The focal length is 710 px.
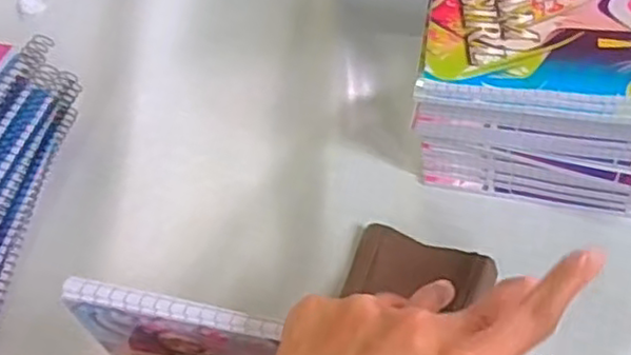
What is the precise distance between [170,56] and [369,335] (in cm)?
41.2

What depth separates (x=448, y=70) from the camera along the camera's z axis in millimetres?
396

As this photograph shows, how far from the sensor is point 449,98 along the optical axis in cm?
40.0

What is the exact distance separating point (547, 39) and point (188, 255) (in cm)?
26.8

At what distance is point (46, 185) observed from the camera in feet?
1.733

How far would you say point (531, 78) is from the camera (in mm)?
387

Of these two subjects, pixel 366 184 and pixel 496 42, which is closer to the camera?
pixel 496 42

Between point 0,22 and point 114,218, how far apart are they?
0.767 feet

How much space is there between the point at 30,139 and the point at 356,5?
28.4cm

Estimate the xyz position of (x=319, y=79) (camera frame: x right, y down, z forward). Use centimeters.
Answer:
(0.5, -8.1, 58.0)

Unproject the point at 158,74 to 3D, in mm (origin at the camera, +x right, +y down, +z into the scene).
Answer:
(-124, -85, 592)

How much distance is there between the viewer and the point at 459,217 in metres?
0.486

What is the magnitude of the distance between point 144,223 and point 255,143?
97 millimetres

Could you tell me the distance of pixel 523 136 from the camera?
439 millimetres

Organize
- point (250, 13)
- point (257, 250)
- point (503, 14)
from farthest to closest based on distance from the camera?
point (250, 13), point (257, 250), point (503, 14)

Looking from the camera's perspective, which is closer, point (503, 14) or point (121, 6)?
point (503, 14)

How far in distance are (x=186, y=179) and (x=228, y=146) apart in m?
0.040

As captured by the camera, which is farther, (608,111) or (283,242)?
(283,242)

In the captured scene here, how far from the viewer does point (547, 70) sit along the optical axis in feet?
1.277

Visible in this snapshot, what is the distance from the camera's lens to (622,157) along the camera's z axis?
0.429m

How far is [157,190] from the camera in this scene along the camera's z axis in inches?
20.42

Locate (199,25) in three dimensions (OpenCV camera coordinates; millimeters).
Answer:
(-97, -132, 621)

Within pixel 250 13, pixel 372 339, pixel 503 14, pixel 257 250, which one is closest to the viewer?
pixel 372 339
